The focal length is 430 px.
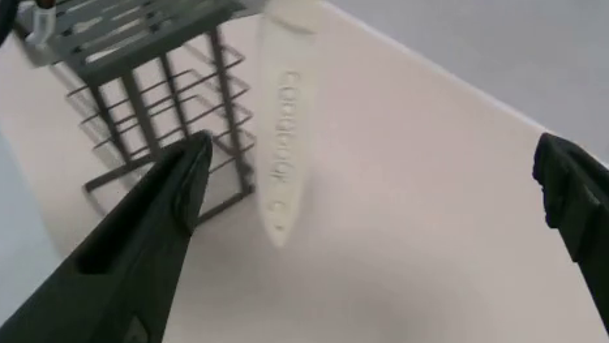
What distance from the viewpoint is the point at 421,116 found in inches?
22.51

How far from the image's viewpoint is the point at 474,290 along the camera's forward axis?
39.7 centimetres

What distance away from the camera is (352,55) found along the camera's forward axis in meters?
0.676

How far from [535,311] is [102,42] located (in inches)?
16.75

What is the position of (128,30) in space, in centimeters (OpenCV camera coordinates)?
(-12.5, -10.1, 31.3)

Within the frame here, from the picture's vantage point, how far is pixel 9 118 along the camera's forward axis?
0.567 meters

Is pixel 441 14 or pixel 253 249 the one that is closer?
pixel 253 249

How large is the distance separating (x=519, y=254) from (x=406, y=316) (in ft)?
0.470

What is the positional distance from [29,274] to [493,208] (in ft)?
4.254

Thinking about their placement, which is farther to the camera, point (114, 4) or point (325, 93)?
point (325, 93)

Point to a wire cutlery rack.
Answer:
(153, 65)

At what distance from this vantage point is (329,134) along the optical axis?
54.5cm

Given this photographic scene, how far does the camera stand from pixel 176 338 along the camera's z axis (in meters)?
0.372

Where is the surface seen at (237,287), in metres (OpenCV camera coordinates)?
(-0.060, 0.107, 0.403)

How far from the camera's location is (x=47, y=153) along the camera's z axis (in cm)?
52.4

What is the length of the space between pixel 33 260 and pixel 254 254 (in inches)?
45.63

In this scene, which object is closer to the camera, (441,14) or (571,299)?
(571,299)

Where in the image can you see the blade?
(283, 142)

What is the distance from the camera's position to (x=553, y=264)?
0.414 metres
